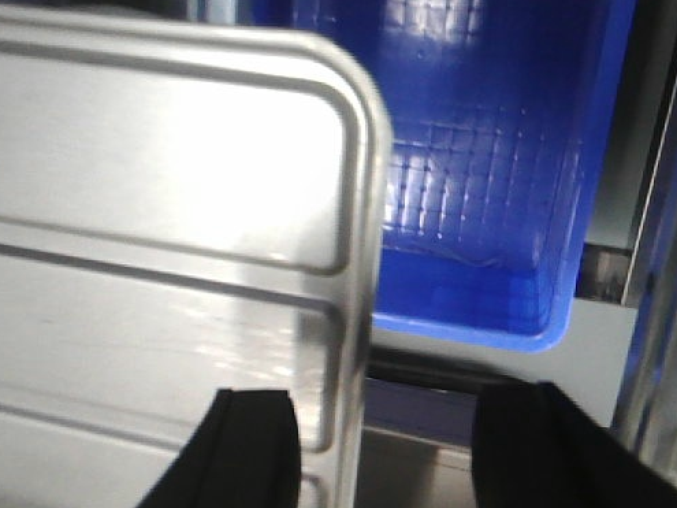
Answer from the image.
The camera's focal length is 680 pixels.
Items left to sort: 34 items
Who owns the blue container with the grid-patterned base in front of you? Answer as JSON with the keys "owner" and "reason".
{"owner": null, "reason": "I can't tell who owns it from the photo."}
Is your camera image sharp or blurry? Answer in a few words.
Somewhat blurry and soft.
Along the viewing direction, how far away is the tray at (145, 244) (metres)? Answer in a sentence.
In camera coordinates, the tray at (145, 244) has a depth of 0.141 meters.
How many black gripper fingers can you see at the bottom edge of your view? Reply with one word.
Two
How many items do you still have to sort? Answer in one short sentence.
I have 34 items left to sort.
